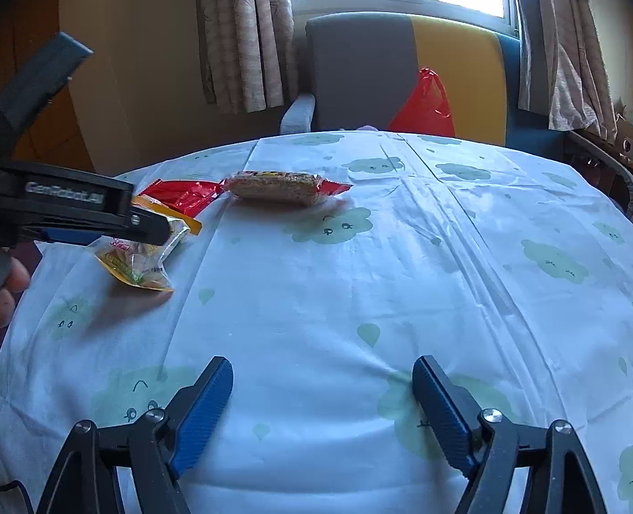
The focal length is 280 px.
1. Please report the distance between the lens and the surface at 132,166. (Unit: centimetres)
About 133.6 centimetres from the camera.
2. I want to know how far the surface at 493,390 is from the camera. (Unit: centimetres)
About 9.6 centimetres.
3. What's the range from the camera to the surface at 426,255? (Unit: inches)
The depth is 6.8 inches.
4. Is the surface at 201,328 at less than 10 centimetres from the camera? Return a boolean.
false
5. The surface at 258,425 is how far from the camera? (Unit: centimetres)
Roughly 9.8 centimetres from the viewpoint.
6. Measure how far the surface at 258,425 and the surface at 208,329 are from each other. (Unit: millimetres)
I'd say 64 millimetres.
